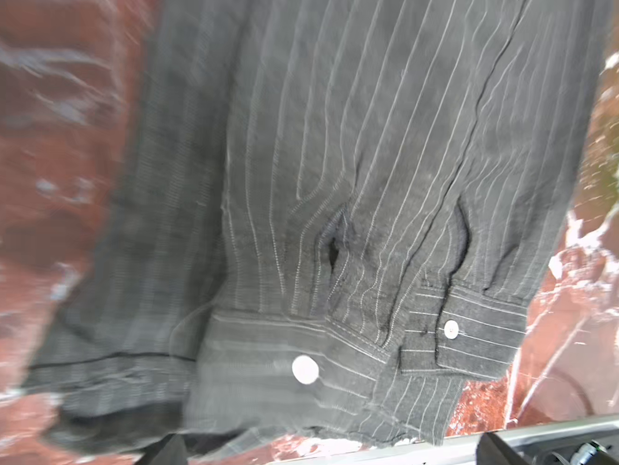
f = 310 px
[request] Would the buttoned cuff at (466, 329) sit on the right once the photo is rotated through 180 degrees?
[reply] No
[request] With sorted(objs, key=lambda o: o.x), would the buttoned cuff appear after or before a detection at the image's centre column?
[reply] After
